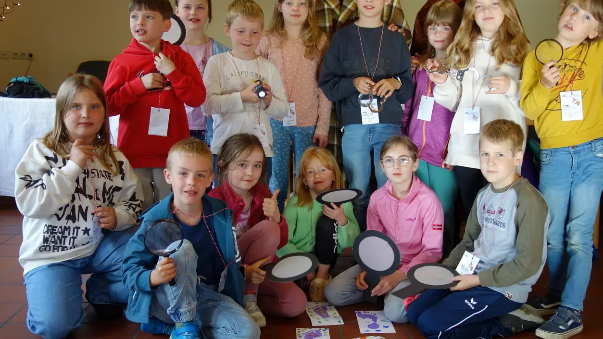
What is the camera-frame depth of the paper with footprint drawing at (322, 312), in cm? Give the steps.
Edge pixels: (307, 302), (343, 323)
Actual size parallel to the image plane ≈ 20.1 cm
Size in pixels = sqrt((343 - 307)^2 + (323 - 302)^2) = 42 px
Focal length ≈ 530 px
Depth = focal length * actual size / size in pixels = 530 * 20.1 / 42 = 253.6 cm
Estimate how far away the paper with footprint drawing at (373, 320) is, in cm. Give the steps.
Edge pixels: (357, 322), (391, 322)
Actual size parallel to the image plane ≈ 16.1 cm
Size in pixels = 391 - 357 = 34 px
Depth = focal length * actual size / size in pixels = 530 * 16.1 / 34 = 251.0 cm
